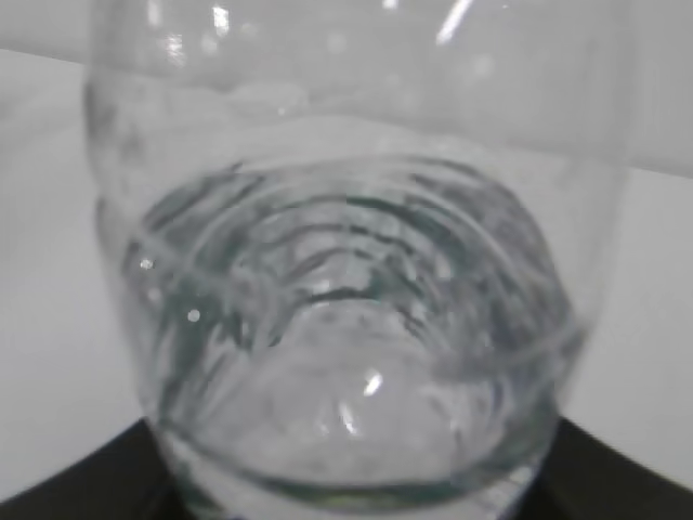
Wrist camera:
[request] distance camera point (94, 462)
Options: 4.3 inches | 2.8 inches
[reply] 2.8 inches
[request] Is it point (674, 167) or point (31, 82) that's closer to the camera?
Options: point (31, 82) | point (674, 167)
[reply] point (674, 167)
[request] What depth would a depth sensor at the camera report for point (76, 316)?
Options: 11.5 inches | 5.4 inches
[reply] 11.5 inches
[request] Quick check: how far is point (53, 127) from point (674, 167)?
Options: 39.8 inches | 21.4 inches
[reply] 21.4 inches
